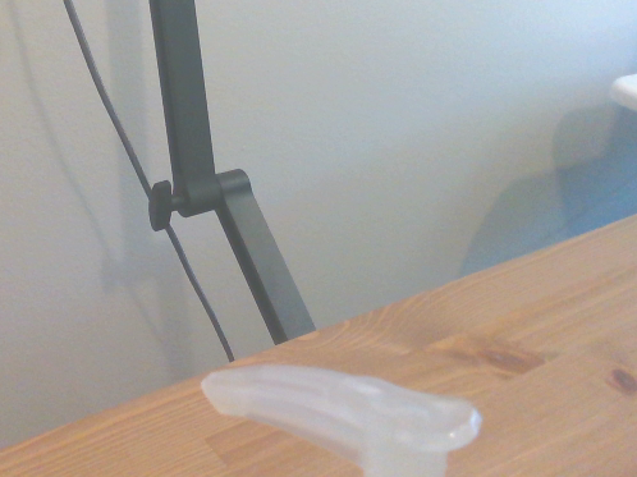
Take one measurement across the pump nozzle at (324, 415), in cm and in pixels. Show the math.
Real size ≈ 12.1 cm
Edges: (201, 386), (459, 448)
Apparent size = √((459 − 201)² + (448 − 386)²) = 265 px
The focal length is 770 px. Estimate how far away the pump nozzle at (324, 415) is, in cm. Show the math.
Distance from the camera = focal length × real size / apparent size = 770 × 12.1 / 265 = 35.2 cm
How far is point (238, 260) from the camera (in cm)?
53.7
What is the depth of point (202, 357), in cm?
82.1
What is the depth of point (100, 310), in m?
0.733
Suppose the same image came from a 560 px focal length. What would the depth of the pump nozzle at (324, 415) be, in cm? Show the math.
Distance from the camera = focal length × real size / apparent size = 560 × 12.1 / 265 = 25.6 cm
